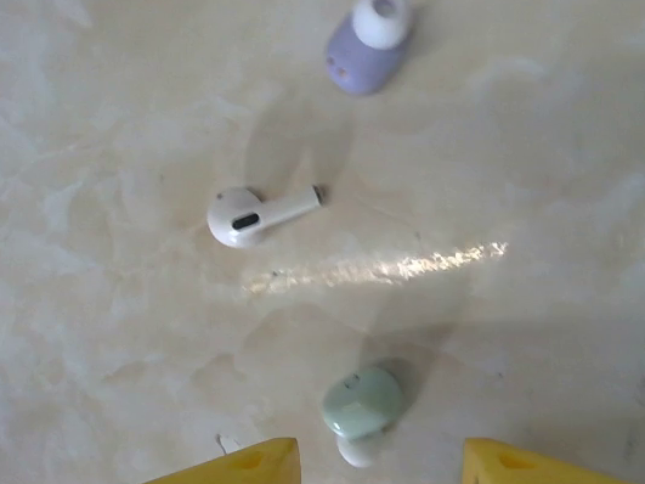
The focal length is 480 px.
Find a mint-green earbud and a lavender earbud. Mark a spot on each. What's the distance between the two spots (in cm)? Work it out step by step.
Mint-green earbud: pixel (362, 404), depth ≈ 11.8 cm
Lavender earbud: pixel (368, 39), depth ≈ 10.2 cm
Offset in the image plane ≈ 8.2 cm
Depth offset = 11.8 - 10.2 = 1.6 cm
Distance = sqrt(offset in the image plane^2 + depth offset^2) = sqrt(8.2^2 + 1.6^2) = 8.4 cm
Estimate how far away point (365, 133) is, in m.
0.123
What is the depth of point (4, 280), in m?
0.181
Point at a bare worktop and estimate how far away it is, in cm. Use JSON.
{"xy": [621, 167], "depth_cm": 10.4}
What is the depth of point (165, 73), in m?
0.143
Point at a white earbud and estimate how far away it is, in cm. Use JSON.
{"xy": [259, 213], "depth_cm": 12.3}
